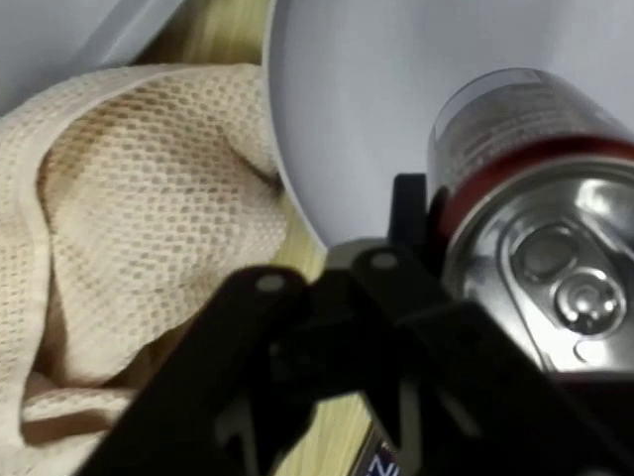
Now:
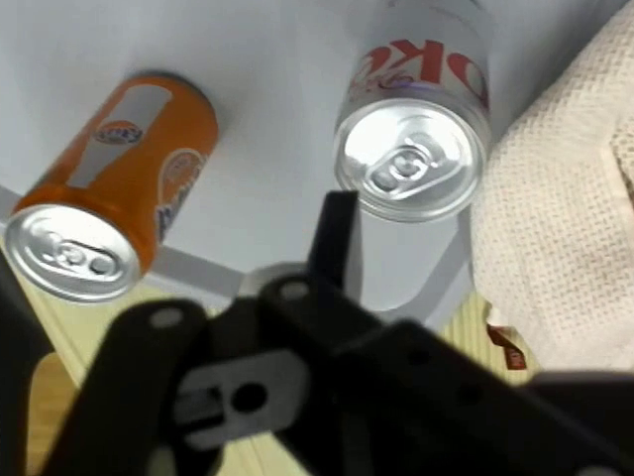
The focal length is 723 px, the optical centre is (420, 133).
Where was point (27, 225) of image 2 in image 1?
out of view
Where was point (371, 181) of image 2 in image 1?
out of view
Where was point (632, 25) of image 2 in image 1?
[28, 112]
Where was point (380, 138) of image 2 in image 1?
out of view
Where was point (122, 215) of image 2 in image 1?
out of view
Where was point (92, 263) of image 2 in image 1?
out of view
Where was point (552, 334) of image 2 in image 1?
out of view
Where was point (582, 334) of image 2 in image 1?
out of view
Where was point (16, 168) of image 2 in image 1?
out of view
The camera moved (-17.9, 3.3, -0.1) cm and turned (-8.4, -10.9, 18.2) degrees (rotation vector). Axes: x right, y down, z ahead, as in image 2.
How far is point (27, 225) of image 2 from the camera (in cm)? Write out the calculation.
In image 1: out of view, so can't triangulate
Depth by eye ≈ 28.2 cm
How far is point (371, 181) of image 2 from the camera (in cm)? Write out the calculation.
In image 1: out of view, so can't triangulate
Depth by eye ≈ 25.5 cm
